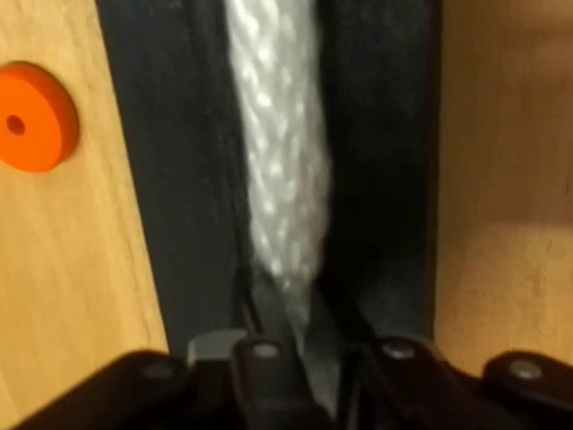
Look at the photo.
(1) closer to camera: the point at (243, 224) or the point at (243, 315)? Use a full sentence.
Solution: Measured from the camera, the closer of the point at (243, 224) and the point at (243, 315) is the point at (243, 315).
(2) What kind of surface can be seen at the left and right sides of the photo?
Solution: It is a light brown surface that looks like wood.
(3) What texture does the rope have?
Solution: A braided, woven texture
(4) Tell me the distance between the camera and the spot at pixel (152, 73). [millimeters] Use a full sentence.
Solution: Along the camera's viewing axis, the spot at pixel (152, 73) is 161 millimeters out.
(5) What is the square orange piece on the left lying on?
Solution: It's round, not square, and it's on the light wood surface.
